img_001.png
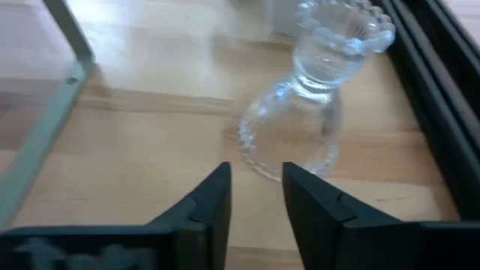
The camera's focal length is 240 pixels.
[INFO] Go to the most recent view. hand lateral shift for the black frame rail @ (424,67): 14.2 cm right.
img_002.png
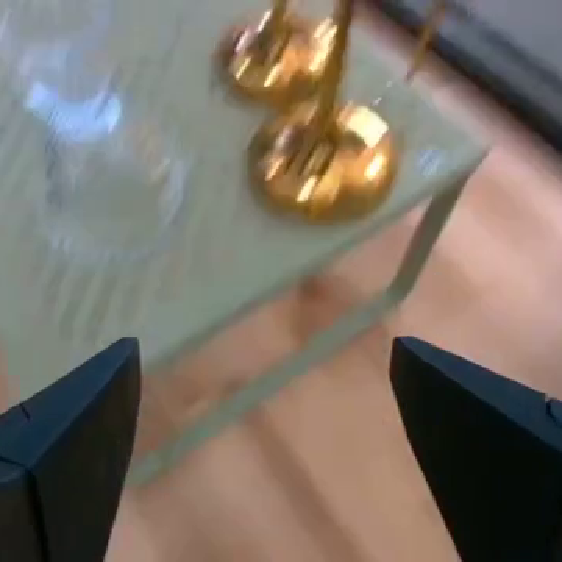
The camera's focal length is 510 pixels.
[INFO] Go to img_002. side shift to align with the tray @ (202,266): 2.3 cm left.
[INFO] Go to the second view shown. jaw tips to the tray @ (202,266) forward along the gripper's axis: 10.6 cm.
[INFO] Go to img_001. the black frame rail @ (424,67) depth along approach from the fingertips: 11.1 cm.
